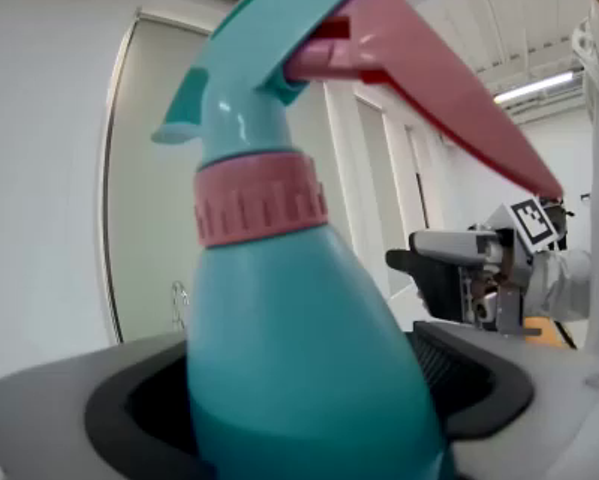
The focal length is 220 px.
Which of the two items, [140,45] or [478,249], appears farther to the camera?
[140,45]

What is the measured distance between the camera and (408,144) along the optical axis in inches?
90.95

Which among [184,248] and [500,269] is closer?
[500,269]

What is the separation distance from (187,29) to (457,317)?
1842 mm

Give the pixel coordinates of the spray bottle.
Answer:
[303, 407]

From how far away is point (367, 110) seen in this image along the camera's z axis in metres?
2.165

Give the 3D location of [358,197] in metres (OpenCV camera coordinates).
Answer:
(0.449, -0.322, 1.654)

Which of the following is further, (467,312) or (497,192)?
(497,192)

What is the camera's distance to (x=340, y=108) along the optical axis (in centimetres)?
170.3

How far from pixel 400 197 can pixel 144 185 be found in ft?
7.584

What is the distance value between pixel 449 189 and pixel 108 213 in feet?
13.787

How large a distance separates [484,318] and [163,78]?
5.032ft

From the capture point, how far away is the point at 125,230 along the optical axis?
856mm

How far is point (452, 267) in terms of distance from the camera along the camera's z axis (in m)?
0.238

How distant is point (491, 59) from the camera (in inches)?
63.44

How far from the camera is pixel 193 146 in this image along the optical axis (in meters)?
1.057

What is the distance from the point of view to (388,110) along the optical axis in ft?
7.486

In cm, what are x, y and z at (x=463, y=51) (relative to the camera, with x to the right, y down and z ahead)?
(173.3, -197.3, 157.5)
